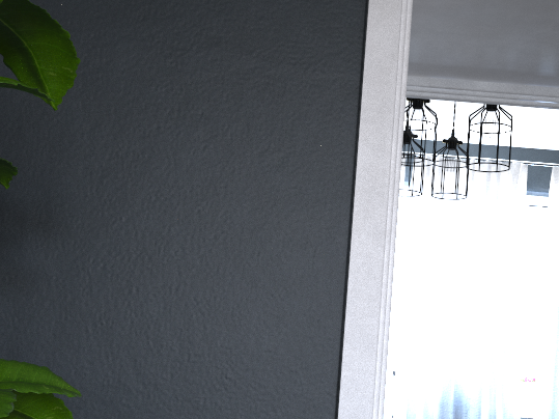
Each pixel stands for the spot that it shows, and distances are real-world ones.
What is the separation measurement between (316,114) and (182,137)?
0.32 meters

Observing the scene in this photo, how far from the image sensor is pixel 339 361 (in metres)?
2.07

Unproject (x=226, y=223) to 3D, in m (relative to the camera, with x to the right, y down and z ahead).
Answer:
(-0.12, 0.03, 2.12)

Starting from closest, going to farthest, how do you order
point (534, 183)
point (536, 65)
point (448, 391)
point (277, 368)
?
1. point (277, 368)
2. point (536, 65)
3. point (448, 391)
4. point (534, 183)

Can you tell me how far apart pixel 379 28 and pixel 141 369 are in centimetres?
95

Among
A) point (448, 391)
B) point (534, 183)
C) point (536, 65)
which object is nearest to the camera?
point (536, 65)

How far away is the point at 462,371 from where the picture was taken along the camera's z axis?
256 inches

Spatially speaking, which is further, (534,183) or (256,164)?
(534,183)

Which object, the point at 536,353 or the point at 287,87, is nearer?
the point at 287,87

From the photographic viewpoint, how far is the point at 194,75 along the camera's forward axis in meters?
2.17

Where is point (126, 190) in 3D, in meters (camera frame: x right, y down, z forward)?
(-0.35, -0.04, 2.12)

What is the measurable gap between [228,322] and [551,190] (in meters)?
5.15

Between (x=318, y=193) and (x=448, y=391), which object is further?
(x=448, y=391)

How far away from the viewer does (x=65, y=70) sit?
127 cm

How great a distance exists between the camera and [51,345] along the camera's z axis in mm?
2072

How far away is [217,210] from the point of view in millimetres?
2120

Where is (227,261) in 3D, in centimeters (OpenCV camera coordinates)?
(-12, 12, 210)

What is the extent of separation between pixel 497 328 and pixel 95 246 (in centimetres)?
492

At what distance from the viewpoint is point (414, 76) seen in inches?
122

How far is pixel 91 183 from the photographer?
213 centimetres

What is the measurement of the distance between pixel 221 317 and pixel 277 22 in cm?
70

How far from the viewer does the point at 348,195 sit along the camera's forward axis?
83.7 inches

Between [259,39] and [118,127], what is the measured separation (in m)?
0.39
